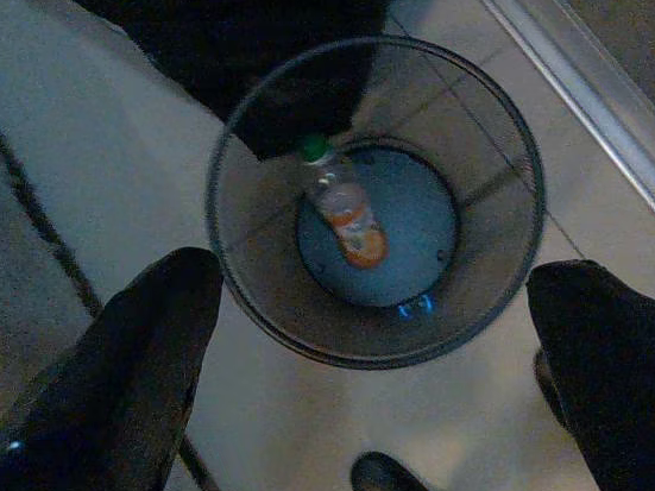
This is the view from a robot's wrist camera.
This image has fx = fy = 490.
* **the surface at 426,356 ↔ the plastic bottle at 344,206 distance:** 8 inches.
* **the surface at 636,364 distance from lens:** 3 inches.
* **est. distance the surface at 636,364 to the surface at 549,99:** 24 inches.
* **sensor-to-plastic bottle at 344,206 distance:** 21 inches.
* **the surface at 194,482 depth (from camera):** 24 inches.
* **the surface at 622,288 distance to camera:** 3 inches.
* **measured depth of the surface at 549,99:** 24 inches.
